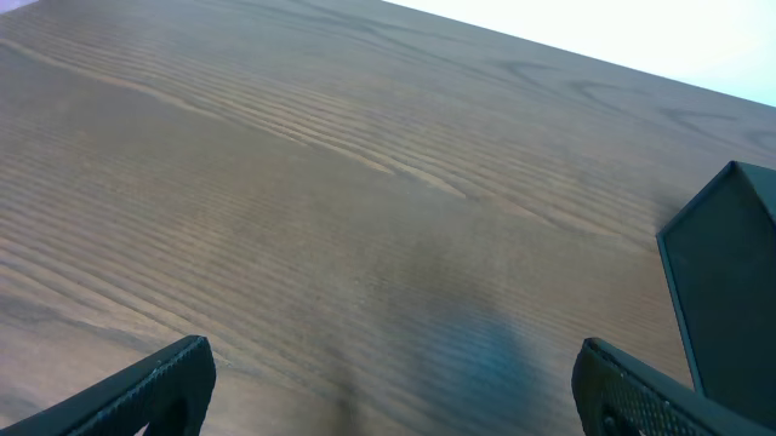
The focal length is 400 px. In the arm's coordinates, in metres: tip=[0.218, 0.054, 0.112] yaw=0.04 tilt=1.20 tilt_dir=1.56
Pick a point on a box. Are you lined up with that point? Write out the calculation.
Box: pixel (734, 291)
Spot straight below the gripper: below the image
Offset right in the image ≈ 0.210 m
Offset up in the image ≈ 0.083 m
Image right, in the arm's axes = (cos(yaw), sin(yaw)) = (cos(0.04), sin(0.04)) = (0.999, 0.040)
Image up, in the arm's axes = (-sin(yaw), cos(yaw)) = (-0.040, 0.999)
Move = offset right × image right + offset up × image up = 0.210 × (0.999, 0.040) + 0.083 × (-0.040, 0.999) = (0.206, 0.091) m
Goal = tip + move = (0.218, 0.054) + (0.206, 0.091) = (0.424, 0.145) m
Distance to move = √(0.206² + 0.091²) = 0.225 m
Lined up (within 0.02 m)? 0.225 ≥ 0.02, so no
